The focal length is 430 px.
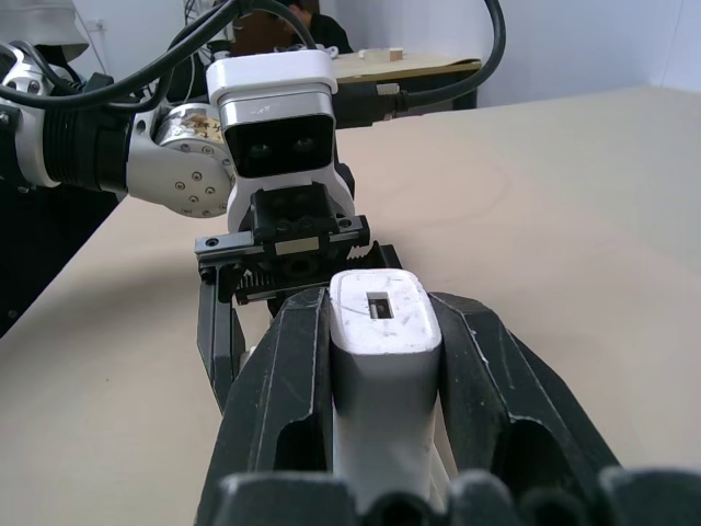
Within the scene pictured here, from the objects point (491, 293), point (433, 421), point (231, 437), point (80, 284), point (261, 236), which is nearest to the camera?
point (231, 437)

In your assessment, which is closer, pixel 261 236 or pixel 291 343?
pixel 291 343

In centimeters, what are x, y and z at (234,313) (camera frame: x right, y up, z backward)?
(-4.2, -2.0, -16.7)

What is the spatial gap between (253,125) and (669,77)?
2.644 feet

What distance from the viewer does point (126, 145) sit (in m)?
0.24

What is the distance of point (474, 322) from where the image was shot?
77mm

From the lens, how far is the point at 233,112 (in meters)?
0.15

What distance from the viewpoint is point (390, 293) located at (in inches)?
3.78

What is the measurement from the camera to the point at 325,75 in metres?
0.15

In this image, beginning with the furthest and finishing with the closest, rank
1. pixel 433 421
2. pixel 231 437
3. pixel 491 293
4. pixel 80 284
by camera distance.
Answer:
1. pixel 80 284
2. pixel 491 293
3. pixel 433 421
4. pixel 231 437

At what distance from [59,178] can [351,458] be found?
0.791ft

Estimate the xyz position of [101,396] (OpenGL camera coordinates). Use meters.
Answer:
(-0.114, -0.063, -0.203)

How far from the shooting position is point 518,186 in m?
0.38

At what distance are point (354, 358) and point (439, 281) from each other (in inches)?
7.46

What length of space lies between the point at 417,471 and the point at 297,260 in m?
0.11

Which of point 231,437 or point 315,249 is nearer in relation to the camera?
point 231,437

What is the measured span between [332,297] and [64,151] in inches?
8.52

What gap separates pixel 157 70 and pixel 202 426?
14.0 cm

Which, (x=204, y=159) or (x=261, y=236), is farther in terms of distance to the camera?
(x=204, y=159)

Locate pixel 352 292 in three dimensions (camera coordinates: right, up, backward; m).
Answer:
(0.002, -0.007, -0.096)

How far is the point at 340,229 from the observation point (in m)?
0.18

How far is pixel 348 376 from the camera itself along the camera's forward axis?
0.08 m

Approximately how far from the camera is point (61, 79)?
227 mm
